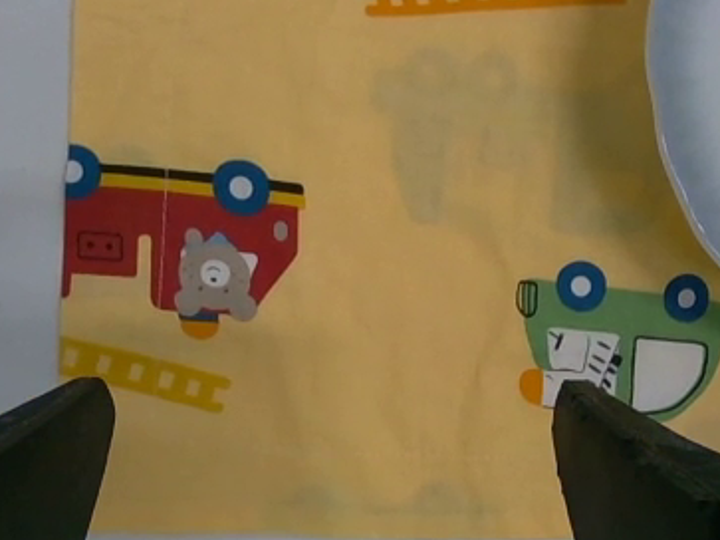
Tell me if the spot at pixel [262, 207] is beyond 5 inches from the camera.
Yes
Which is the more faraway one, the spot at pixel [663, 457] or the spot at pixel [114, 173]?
That would be the spot at pixel [114, 173].
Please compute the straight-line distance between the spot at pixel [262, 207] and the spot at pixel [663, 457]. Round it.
Somewhere around 7 inches.
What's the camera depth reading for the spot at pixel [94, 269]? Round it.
Roughly 10 inches from the viewpoint.
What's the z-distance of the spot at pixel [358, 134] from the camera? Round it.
Approximately 10 inches.
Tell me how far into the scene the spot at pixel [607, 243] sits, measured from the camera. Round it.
I'd say 11 inches.
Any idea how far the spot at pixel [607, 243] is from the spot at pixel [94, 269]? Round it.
Best guess: 7 inches.
